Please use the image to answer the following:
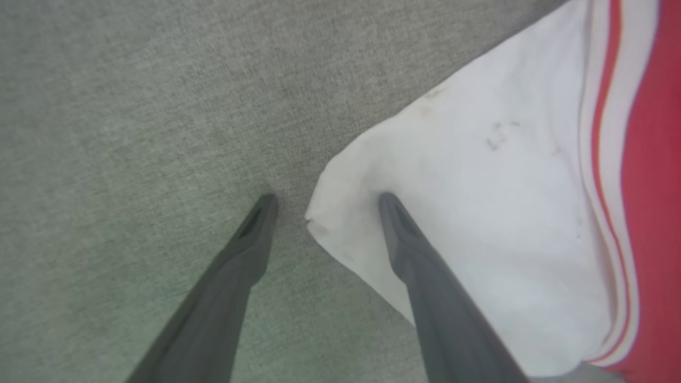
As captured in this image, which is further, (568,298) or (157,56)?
(568,298)

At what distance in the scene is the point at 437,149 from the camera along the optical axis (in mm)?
101

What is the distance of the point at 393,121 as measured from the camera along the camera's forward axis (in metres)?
0.094

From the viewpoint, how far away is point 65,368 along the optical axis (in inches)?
4.02

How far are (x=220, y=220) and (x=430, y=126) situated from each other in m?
0.086

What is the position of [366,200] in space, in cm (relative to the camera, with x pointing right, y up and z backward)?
(1.1, -0.6, -10.1)

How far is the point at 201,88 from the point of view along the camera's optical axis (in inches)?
3.46

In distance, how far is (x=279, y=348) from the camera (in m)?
0.106

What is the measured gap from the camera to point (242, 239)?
0.257 feet

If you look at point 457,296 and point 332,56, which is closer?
point 457,296

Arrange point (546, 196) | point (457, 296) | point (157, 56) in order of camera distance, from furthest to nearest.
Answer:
point (546, 196) → point (157, 56) → point (457, 296)

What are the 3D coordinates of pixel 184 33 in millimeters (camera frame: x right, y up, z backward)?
(-52, 51, -85)

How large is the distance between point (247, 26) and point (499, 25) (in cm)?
8.9

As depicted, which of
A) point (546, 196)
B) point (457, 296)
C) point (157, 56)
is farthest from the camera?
point (546, 196)

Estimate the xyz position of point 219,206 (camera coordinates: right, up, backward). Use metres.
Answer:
(-0.043, -0.008, -0.094)

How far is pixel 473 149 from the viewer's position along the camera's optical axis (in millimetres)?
102

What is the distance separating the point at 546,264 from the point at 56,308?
20.7 centimetres

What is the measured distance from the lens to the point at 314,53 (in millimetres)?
88

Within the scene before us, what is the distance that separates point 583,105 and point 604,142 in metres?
0.018

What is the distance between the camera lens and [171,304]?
0.325 ft

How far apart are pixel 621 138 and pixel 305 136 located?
0.123 m

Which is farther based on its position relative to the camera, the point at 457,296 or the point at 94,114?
the point at 94,114

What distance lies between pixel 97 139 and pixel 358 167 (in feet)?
0.306
